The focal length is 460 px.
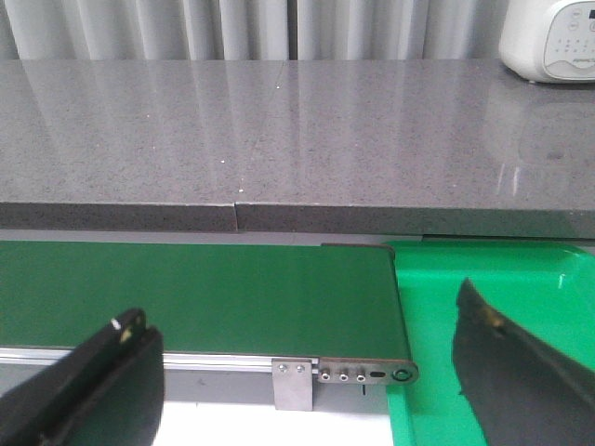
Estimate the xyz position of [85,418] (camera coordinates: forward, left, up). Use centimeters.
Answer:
(8.2, 3.7, -3.7)

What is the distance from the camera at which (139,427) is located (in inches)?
4.13

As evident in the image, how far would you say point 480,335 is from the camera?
0.10m

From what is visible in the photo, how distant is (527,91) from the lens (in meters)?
0.85

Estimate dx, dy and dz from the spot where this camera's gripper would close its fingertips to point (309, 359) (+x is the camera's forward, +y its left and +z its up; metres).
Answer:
(0.266, -0.009, -0.090)

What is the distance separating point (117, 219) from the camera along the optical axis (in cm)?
55.8

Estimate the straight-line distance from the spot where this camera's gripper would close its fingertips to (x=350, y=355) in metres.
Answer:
0.28

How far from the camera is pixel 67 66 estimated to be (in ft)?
3.48

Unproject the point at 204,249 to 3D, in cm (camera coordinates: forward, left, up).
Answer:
(49.8, 9.7, -4.0)

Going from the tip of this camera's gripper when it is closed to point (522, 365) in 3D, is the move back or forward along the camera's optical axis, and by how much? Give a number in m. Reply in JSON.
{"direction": "back", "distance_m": 0.033}

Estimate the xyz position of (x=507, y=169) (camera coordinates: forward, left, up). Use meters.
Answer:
(0.594, -0.274, 0.055)

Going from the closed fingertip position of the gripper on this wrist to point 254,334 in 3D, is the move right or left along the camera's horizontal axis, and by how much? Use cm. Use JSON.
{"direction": "left", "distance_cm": 3.8}

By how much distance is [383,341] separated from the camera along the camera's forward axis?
1.287ft

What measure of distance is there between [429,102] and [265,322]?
56.5 cm

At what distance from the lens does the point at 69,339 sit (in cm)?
40.2

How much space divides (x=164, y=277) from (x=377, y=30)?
842mm

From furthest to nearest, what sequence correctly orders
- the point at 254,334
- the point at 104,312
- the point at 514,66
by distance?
the point at 514,66 > the point at 104,312 > the point at 254,334

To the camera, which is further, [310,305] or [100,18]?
[100,18]

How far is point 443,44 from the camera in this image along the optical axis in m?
1.08

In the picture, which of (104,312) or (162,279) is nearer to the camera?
(104,312)

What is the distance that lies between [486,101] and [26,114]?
80.3 centimetres

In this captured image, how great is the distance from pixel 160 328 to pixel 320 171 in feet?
0.96

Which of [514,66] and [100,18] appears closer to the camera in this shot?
[514,66]

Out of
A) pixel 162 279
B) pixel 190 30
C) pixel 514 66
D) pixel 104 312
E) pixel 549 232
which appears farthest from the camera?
pixel 190 30

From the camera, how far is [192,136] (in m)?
0.71

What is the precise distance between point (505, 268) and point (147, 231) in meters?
0.44

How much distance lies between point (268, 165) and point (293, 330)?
0.28m
